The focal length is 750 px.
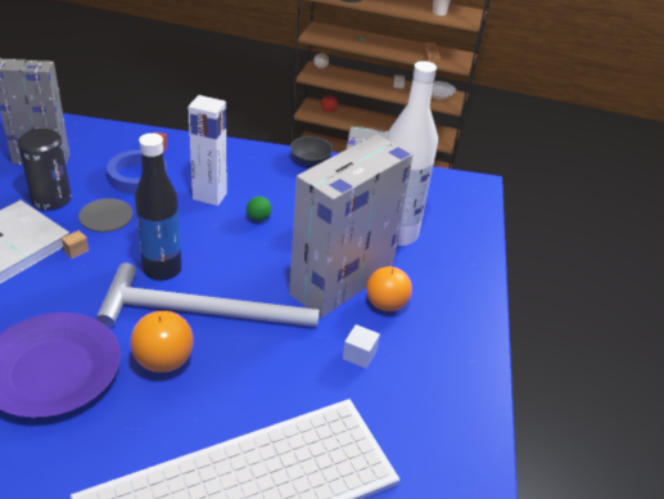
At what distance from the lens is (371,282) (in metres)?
1.104

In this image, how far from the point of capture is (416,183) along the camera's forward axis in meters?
1.170

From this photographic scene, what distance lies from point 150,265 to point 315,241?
0.872 ft

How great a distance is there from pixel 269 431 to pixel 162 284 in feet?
1.056

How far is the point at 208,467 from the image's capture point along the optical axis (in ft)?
2.882

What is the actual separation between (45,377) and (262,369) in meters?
0.285

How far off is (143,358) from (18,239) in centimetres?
34.4

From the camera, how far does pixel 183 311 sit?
1.092 m

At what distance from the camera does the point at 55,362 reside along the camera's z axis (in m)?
0.996

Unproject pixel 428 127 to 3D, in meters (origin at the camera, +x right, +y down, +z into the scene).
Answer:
(0.142, -0.180, 1.125)

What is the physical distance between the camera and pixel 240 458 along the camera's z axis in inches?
35.11

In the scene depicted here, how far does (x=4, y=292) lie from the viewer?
3.580 feet

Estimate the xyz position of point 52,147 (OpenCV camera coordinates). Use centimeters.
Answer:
(-44.0, -16.1, 117.6)

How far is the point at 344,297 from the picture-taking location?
1126 millimetres

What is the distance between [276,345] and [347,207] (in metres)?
0.221

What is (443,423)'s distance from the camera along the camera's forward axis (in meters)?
0.978

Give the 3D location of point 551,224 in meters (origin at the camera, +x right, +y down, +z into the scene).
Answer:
(0.800, -0.091, 2.779)
